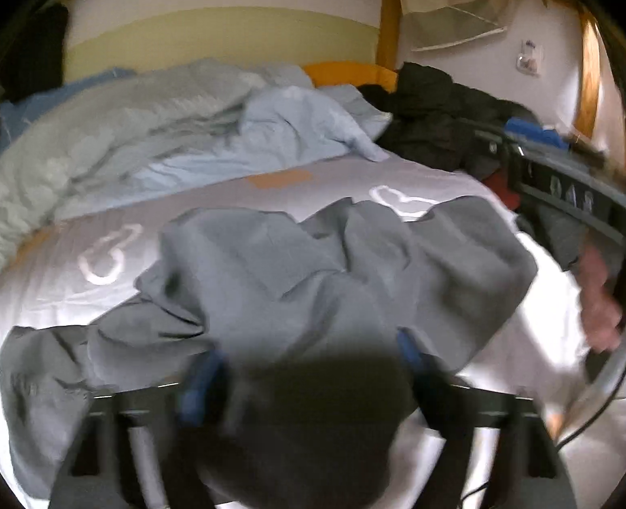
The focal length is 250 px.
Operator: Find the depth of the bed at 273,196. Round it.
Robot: 0.40m
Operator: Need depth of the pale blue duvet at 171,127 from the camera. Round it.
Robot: 0.47m
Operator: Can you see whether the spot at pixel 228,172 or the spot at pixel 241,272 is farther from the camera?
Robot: The spot at pixel 228,172
